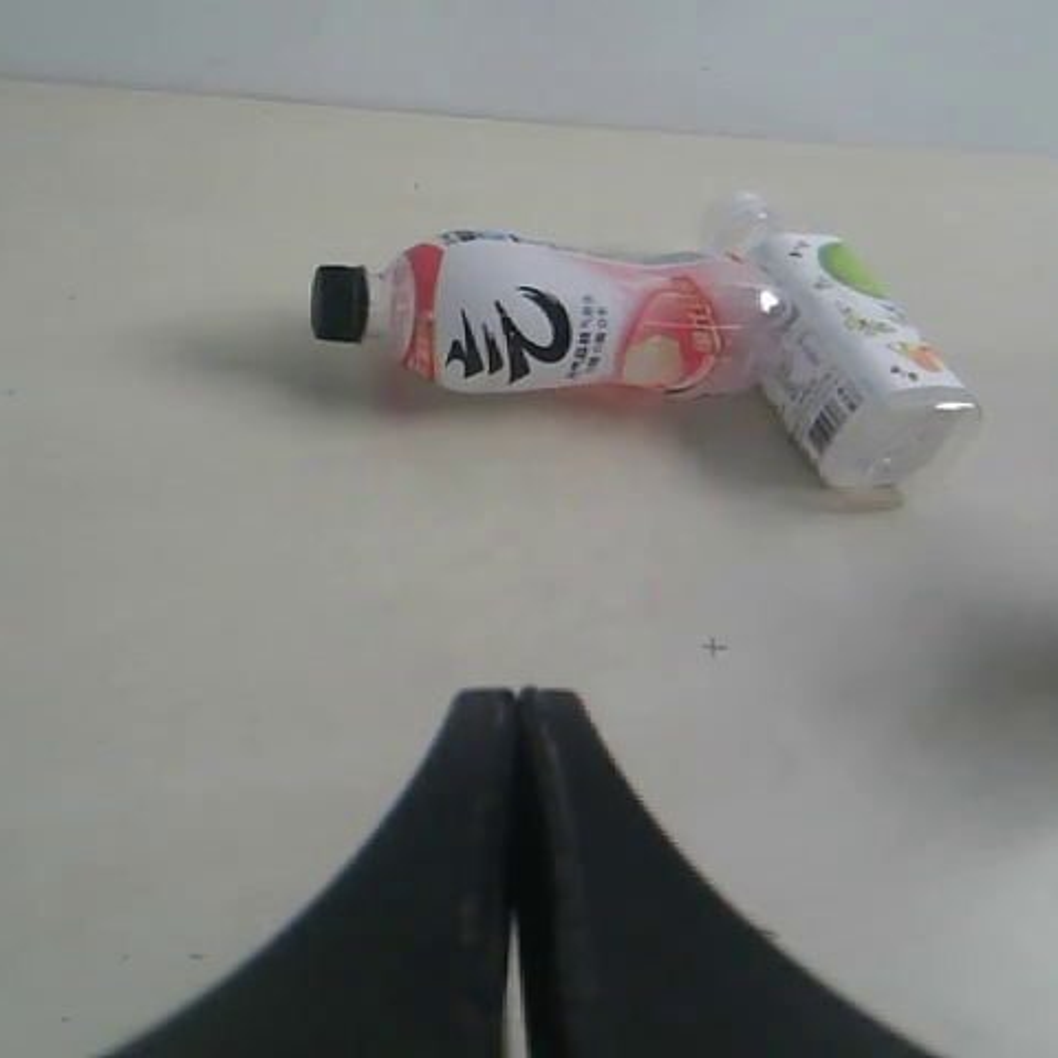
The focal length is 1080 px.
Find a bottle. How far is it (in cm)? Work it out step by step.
Position in the image: (865, 395)
Endpoints: (761, 385), (885, 289)
Span in pixels = √((885 - 761)² + (385 - 289)²) = 157 px
Real span ≈ 7.1 cm
Distance = focal length · real span / span in pixels = 1080 · 7.1 / 157 = 48.8 cm
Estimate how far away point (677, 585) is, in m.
0.43
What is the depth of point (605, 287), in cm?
44.9
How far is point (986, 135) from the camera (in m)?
0.80
